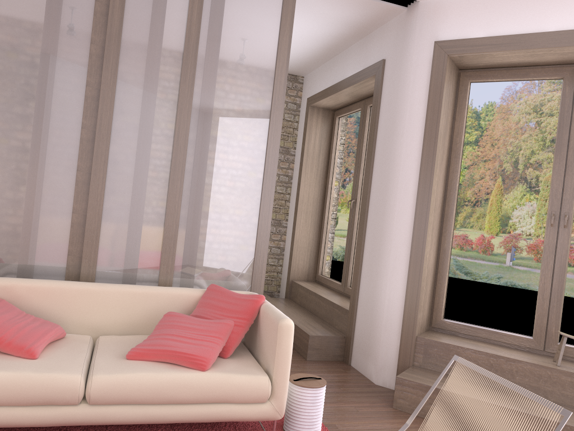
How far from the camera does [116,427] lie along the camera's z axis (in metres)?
2.88

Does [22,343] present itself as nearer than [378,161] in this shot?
Yes

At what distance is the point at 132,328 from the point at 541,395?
9.55 feet

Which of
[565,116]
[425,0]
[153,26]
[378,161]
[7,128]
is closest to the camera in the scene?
[7,128]

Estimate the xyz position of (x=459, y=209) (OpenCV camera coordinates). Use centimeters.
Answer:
(148, -5, 427)

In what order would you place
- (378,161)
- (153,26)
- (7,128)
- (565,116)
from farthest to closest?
1. (378,161)
2. (565,116)
3. (153,26)
4. (7,128)

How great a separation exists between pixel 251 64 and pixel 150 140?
958 millimetres

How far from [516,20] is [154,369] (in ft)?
11.6

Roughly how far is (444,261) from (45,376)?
3167mm

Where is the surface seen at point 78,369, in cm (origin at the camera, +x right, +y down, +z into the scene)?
(-109, 80, 259)

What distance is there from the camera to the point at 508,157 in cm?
408

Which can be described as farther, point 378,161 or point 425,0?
point 378,161

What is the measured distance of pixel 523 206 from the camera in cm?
401

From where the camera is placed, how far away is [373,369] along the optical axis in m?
4.26

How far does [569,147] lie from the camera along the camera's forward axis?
384 cm

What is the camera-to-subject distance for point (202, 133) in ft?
12.1

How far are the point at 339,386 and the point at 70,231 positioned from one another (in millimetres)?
2400

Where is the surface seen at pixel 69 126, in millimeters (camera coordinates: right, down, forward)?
(-1526, -624, 3491)

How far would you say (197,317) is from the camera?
10.7 ft

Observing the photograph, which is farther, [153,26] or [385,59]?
[385,59]

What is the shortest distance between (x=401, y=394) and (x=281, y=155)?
392 cm

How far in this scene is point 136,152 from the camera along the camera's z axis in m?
3.59

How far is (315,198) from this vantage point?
258 inches
